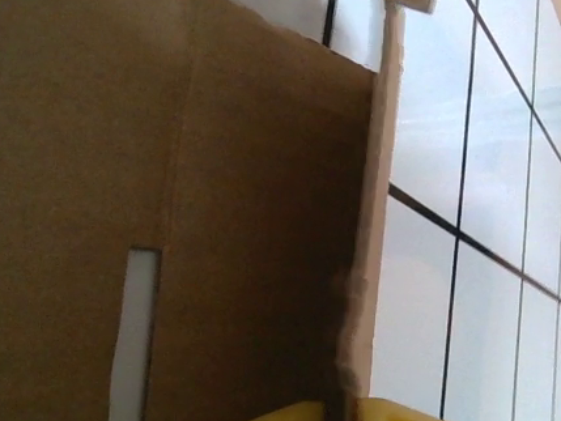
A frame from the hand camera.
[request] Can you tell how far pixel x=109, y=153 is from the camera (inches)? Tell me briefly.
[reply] The photo places pixel x=109, y=153 at a depth of 3.4 inches.
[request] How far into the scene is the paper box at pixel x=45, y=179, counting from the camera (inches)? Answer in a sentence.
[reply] The scene depth at the paper box at pixel x=45, y=179 is 3.1 inches.
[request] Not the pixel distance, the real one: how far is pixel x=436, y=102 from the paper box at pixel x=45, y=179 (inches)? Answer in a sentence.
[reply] Taking depth into account, pixel x=436, y=102 and the paper box at pixel x=45, y=179 are 5.8 inches apart.
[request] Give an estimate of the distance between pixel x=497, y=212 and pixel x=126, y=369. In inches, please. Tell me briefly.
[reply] Pixel x=497, y=212 and pixel x=126, y=369 sit about 8.0 inches from each other.
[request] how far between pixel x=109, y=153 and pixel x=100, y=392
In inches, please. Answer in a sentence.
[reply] A straight line from pixel x=109, y=153 to pixel x=100, y=392 would be 1.5 inches long.
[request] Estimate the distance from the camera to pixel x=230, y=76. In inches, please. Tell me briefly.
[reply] Along the camera's viewing axis, pixel x=230, y=76 is 4.2 inches out.
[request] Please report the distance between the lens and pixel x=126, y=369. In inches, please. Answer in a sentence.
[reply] The distance between the camera and pixel x=126, y=369 comes out to 3.4 inches.
